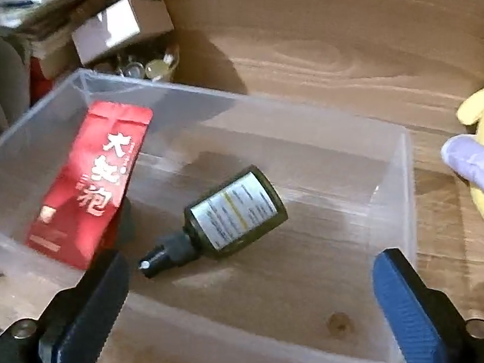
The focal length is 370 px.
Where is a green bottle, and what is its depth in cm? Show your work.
Position in the image: (243, 209)
Edge pixels: (192, 204), (224, 256)
Size in the image = √((224 - 192)² + (256 - 204)²) = 61 px
True size ≈ 3.6 cm
Distance = focal length × true size / size in the image = 370 × 3.6 / 61 = 21.8 cm
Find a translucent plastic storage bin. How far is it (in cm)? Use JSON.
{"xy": [253, 315], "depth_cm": 20.5}
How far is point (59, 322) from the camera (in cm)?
7.1
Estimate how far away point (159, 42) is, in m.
0.341
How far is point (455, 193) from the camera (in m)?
0.281
